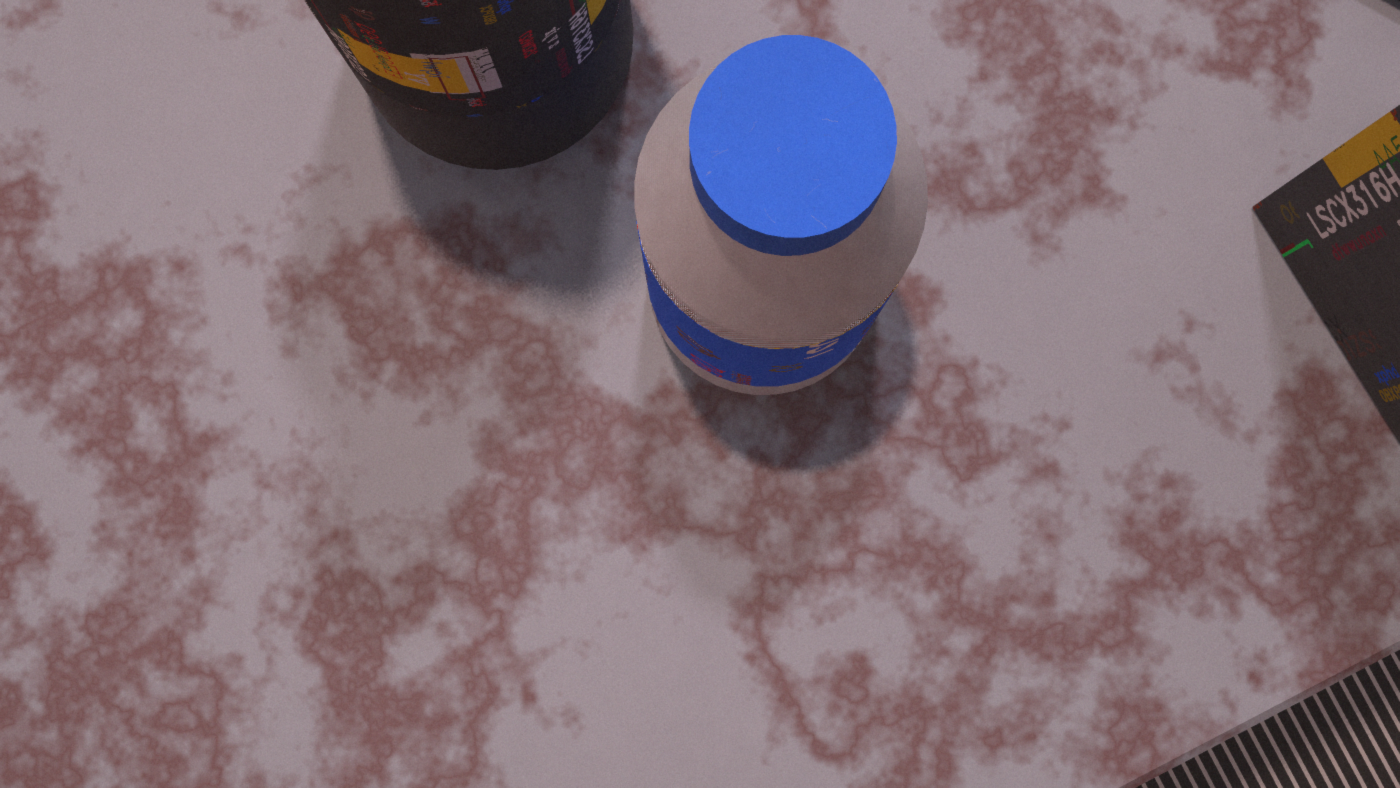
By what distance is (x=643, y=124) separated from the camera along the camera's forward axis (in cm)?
35.4

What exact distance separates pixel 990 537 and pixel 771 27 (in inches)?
4.68

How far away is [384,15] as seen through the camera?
25.9cm

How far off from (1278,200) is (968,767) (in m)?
0.132

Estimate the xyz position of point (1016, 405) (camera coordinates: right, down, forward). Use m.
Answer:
(0.067, 0.002, 0.347)

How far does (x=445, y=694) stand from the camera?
0.339 metres

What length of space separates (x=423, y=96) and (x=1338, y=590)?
0.210 metres

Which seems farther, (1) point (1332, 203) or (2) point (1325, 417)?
(2) point (1325, 417)

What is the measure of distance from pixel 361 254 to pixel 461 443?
4.6cm

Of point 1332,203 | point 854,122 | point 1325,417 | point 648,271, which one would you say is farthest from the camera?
point 1325,417

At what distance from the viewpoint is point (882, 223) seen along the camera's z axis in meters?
0.257

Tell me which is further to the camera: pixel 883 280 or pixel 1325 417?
pixel 1325 417

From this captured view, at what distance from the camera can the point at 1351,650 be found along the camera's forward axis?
341 mm

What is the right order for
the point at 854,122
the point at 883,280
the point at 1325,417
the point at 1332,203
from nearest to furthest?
the point at 854,122 < the point at 883,280 < the point at 1332,203 < the point at 1325,417

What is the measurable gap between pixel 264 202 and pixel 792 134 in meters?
0.156

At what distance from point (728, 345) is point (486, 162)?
88 millimetres

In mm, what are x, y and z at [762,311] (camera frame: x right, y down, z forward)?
(10, -13, 263)

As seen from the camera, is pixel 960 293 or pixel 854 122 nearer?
pixel 854 122

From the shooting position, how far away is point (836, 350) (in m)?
0.303

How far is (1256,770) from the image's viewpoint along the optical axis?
1035 millimetres

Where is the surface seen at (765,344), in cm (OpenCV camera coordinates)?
(1.1, -0.8, 27.6)

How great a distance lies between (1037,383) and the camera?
1.139ft

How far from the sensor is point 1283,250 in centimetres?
34.8
